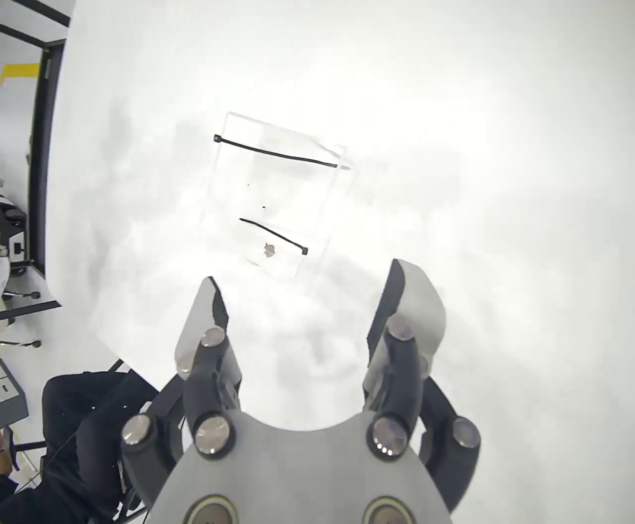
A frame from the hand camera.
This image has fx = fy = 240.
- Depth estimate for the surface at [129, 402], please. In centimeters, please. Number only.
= 83.8
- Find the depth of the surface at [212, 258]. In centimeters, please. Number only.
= 24.1
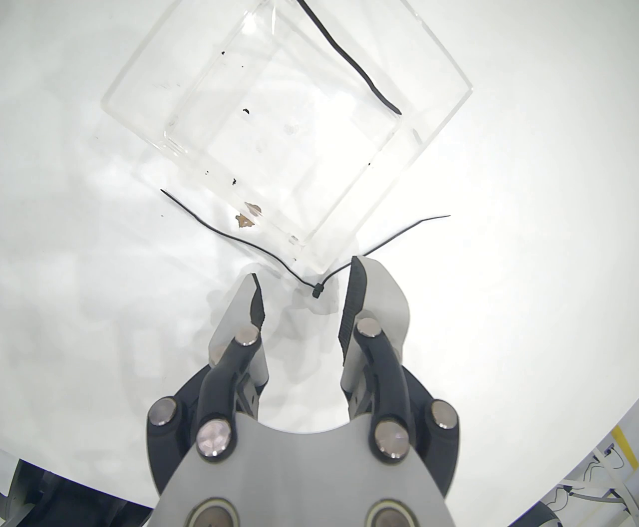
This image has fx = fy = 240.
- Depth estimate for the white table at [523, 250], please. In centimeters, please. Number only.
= 17.5
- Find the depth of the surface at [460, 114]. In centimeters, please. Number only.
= 13.8
